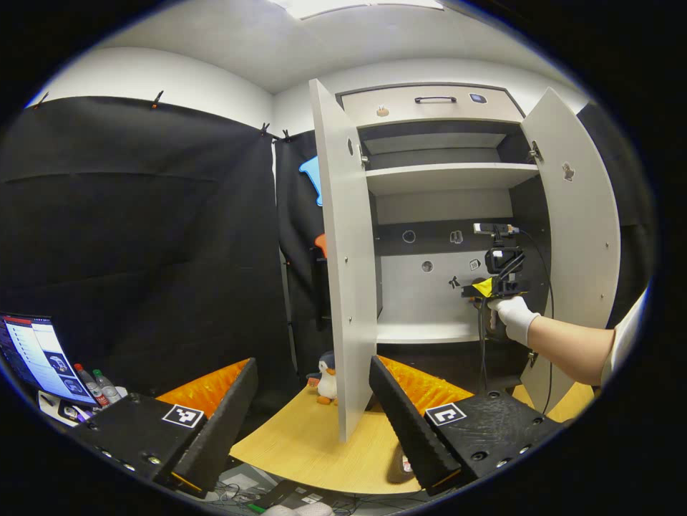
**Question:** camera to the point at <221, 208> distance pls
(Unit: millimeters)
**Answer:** about 875 mm

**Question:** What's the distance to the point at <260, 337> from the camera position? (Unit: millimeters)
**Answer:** about 1021 mm

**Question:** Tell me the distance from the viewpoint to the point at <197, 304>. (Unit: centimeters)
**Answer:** about 76.0 cm

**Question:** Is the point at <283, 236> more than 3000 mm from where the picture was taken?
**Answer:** nope

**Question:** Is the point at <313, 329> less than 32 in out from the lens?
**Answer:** nope

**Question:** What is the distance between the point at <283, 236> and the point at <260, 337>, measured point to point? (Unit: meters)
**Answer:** about 0.617 m

